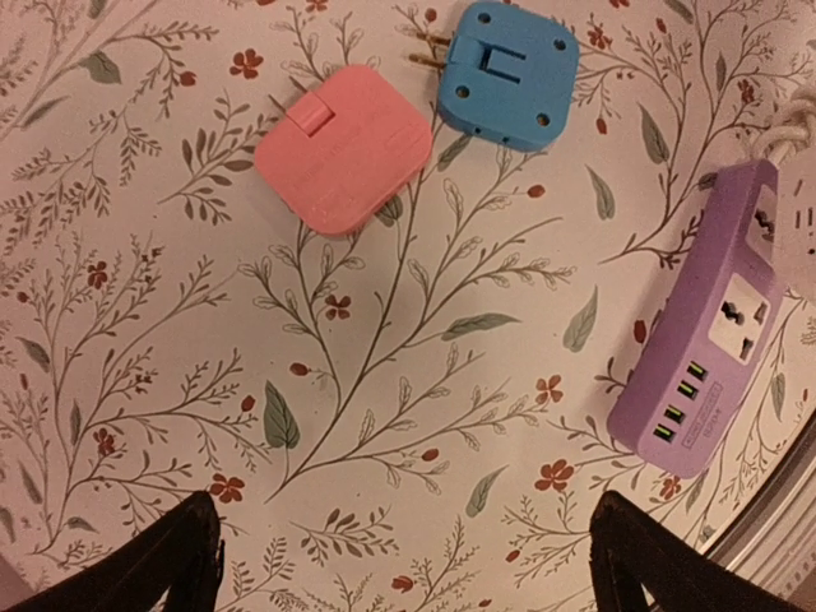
Imagine arms parked at each side of the frame. Which arm, right or left, would need to stretch more to reach the purple power strip?
Left.

If a vertical crop line were drawn between the purple power strip and the pink adapter, which side, left or right, should you keep to retain the purple power strip?
Right.

After rotating the image 180 degrees, would the purple power strip be shown lower than the pink adapter?
No.

